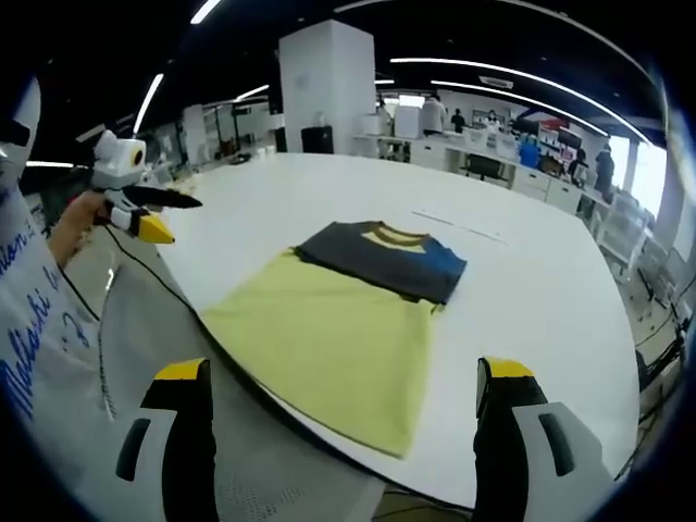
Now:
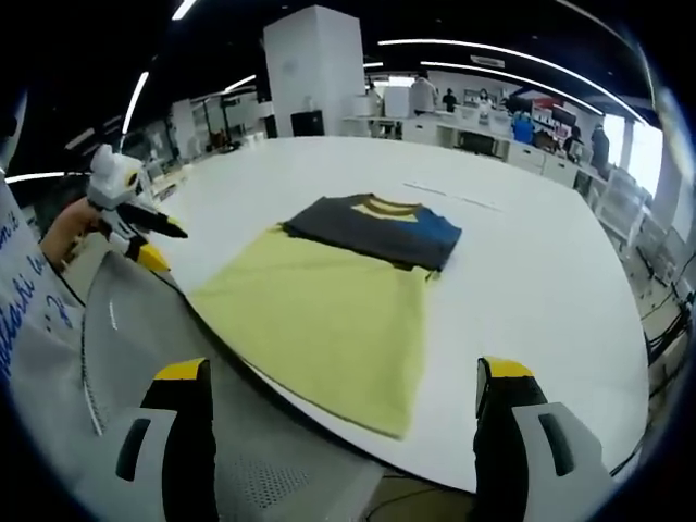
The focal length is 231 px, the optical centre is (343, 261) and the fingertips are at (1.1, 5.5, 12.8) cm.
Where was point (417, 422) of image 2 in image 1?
[419, 442]
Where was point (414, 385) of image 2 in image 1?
[418, 409]
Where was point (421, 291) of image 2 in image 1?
[426, 324]
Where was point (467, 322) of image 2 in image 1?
[468, 353]
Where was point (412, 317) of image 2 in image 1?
[418, 347]
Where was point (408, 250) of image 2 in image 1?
[415, 282]
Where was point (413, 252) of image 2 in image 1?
[420, 285]
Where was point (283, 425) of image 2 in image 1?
[289, 440]
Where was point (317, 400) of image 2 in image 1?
[322, 420]
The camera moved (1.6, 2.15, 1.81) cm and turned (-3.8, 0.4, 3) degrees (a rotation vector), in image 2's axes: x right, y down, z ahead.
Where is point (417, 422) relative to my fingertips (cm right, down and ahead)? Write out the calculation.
Match in image 1: (419, 442)
Lens distortion: too large to triangulate
Depth ≈ 17.6 cm
Right of the camera ≈ 7.2 cm
Down from the camera ≈ 15.7 cm
Offset = (right, down, depth) − fingertips = (7.2, 15.7, 17.6) − (1.1, 5.5, 12.8) = (6.1, 10.2, 4.8) cm
Would closing now pinch that exact spot? no
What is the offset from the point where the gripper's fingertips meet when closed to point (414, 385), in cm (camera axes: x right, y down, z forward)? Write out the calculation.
Match in image 1: (418, 409)
Lens distortion: too large to triangulate
Depth ≈ 20.5 cm
Right of the camera ≈ 7.3 cm
Down from the camera ≈ 12.8 cm
Offset = (right, down, depth) − fingertips = (7.3, 12.8, 20.5) − (1.1, 5.5, 12.8) = (6.2, 7.3, 7.7) cm
Would closing now pinch that exact spot? no
